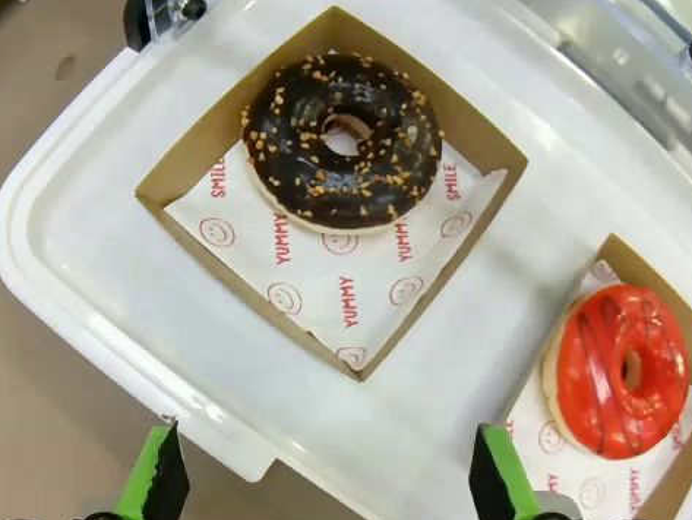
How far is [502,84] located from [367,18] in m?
0.088

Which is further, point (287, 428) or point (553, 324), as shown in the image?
point (553, 324)

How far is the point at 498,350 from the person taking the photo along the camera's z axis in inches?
10.26

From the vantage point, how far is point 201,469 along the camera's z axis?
0.228 metres

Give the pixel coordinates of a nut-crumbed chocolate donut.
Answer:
(344, 141)

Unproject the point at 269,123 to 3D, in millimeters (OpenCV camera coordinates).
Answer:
(-33, -61, 230)

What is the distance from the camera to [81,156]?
0.230m

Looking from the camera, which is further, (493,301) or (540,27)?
(540,27)

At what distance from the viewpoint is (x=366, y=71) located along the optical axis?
0.800ft

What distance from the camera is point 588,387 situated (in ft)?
0.755

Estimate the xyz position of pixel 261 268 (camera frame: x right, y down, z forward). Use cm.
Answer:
(-4.0, 0.4, 24.7)

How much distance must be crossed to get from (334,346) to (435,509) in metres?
0.095

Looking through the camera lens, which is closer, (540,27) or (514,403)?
(514,403)

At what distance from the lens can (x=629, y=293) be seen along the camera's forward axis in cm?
24.4

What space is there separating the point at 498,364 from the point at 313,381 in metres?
0.094

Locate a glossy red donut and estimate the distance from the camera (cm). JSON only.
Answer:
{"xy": [623, 369], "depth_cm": 25.0}

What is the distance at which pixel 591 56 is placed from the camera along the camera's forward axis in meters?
0.301

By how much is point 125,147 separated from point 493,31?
227 millimetres

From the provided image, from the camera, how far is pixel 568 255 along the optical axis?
28.1 centimetres
